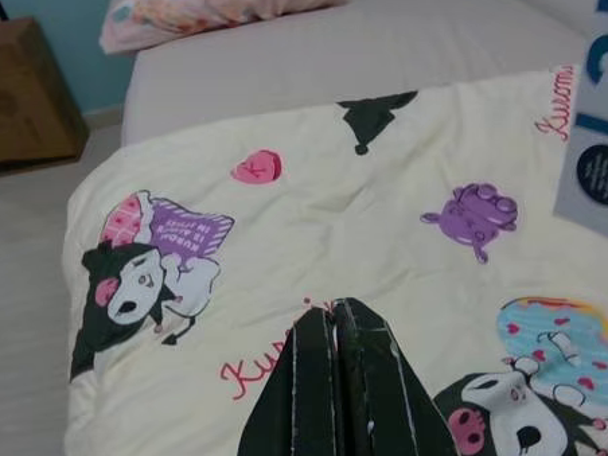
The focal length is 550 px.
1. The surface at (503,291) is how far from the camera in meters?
0.576 meters
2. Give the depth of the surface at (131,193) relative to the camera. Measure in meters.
0.742 meters
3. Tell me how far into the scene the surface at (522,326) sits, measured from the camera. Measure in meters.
0.541 meters
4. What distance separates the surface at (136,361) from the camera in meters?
0.573 meters
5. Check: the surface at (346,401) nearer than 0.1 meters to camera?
Yep
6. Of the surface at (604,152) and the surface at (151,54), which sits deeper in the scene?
The surface at (151,54)
